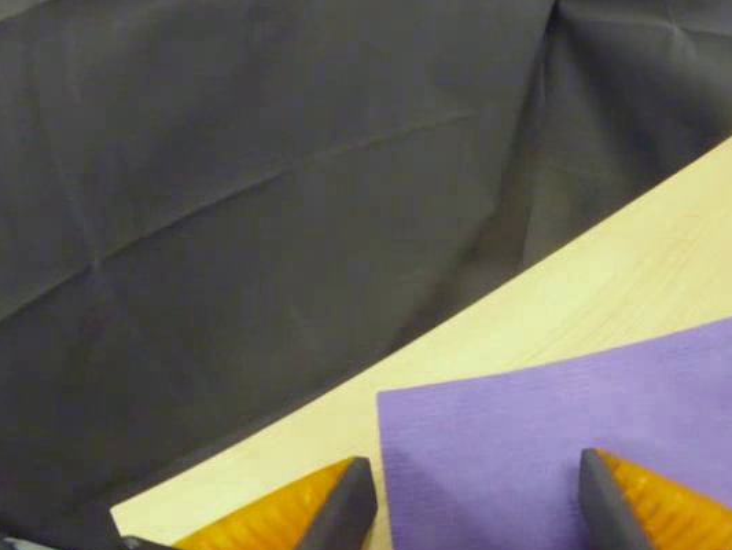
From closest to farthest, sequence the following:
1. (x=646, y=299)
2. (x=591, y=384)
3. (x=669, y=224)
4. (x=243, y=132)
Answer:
(x=591, y=384) → (x=646, y=299) → (x=669, y=224) → (x=243, y=132)

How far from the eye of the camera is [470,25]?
0.619 meters

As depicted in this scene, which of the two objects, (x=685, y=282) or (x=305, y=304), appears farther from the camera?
(x=305, y=304)

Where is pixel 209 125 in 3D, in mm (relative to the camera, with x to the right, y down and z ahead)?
(-214, -214, 520)

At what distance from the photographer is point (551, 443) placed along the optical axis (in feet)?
0.442

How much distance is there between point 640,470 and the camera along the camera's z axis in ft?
0.325

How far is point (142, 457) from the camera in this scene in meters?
0.637

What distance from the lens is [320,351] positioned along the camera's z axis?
2.427 ft

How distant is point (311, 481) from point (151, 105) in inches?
21.02

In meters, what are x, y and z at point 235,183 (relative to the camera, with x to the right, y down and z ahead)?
(-0.182, -0.137, 0.569)

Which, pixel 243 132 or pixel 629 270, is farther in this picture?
pixel 243 132

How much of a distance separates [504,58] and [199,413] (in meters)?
0.868

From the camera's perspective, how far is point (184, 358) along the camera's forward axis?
2.039 feet

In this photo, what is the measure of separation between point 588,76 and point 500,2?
0.786 ft

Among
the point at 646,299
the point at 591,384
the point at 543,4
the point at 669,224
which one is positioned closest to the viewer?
the point at 591,384

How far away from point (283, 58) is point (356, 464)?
1.879 ft

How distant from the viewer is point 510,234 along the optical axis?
85.7 centimetres

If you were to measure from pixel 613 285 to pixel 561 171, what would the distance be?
72.6 centimetres

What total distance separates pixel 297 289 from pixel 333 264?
7.1cm

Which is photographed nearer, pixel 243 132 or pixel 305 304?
pixel 243 132

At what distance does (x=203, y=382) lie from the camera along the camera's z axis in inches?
25.66

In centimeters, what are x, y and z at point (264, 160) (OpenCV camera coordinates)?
(-14.6, -17.5, 57.7)

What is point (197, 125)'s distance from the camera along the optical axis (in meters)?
0.512
